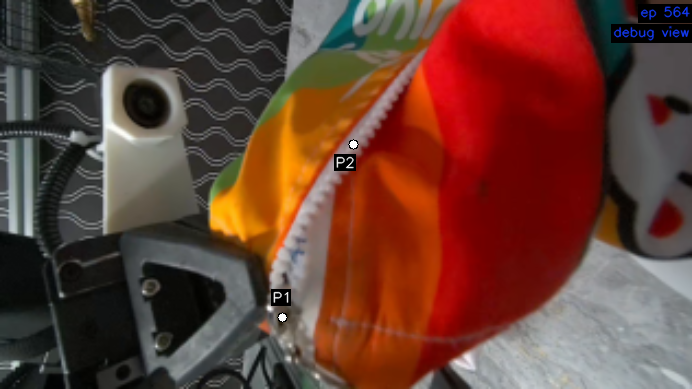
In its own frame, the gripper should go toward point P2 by 1.5 cm right and 6.5 cm up.
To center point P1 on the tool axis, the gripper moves 0.4 cm left and 2.1 cm up.
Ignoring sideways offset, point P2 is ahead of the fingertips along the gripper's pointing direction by 1.9 cm.
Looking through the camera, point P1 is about 8.9 cm away.
